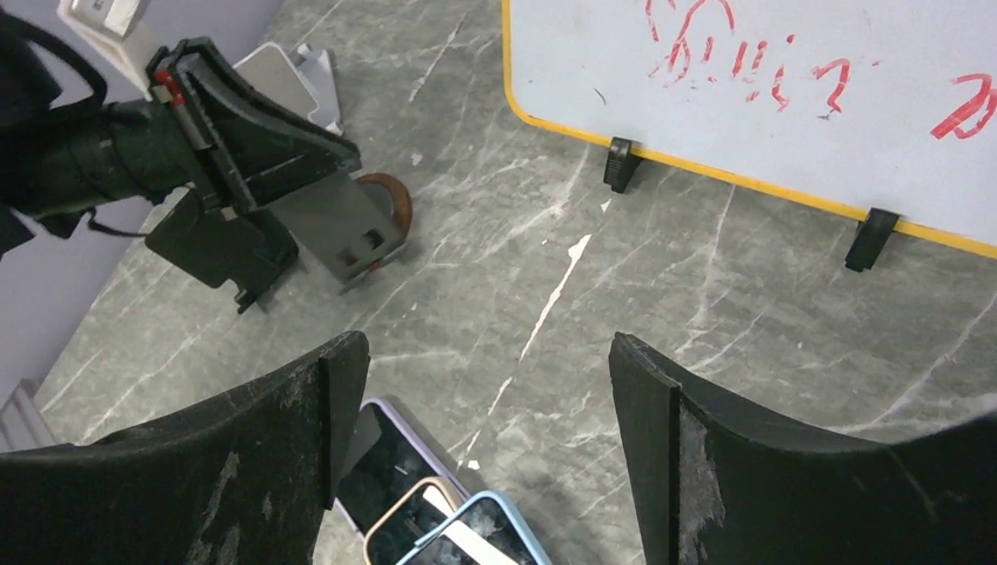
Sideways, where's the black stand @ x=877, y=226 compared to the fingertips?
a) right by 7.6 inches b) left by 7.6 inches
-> a)
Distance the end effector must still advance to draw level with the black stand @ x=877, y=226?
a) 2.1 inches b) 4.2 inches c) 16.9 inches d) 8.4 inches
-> b)
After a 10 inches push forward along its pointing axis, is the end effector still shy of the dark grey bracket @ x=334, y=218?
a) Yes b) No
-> b)
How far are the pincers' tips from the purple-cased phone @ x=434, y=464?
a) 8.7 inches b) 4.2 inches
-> a)
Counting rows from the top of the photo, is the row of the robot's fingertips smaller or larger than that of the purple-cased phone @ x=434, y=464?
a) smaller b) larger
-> a)
